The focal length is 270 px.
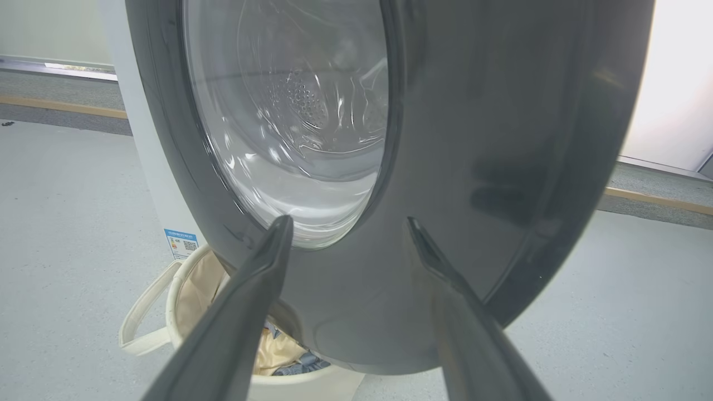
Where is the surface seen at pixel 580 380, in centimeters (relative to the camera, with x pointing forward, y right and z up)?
(54.8, 47.4, -38.5)

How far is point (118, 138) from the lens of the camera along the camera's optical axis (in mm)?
1126

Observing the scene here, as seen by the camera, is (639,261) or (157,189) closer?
(157,189)

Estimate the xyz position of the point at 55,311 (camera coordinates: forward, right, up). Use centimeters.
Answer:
(51.4, -58.2, -22.7)

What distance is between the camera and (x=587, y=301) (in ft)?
2.41

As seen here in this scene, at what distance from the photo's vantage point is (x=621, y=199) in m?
1.14

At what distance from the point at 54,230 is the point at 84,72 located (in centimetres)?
90.6

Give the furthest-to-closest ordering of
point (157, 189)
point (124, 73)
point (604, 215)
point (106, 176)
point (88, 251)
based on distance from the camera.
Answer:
point (604, 215)
point (106, 176)
point (88, 251)
point (157, 189)
point (124, 73)

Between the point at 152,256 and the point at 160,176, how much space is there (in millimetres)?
307

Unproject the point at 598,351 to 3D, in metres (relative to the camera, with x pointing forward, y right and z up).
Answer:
(0.611, 0.570, -0.361)

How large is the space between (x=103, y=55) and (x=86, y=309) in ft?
3.77

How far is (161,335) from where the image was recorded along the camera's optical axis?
342mm

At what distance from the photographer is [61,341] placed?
470 mm

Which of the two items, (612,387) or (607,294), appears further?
(607,294)

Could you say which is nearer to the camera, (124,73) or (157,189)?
(124,73)

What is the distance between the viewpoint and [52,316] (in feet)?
1.66

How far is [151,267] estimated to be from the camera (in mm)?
634

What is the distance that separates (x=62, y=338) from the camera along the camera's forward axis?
0.47 metres

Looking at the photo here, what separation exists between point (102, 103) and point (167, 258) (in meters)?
0.90

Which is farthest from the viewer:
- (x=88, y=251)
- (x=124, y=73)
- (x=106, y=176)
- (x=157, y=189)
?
(x=106, y=176)

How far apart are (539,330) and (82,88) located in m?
1.88

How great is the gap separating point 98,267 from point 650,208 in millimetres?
1947

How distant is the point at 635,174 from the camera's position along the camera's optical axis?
4.130 feet
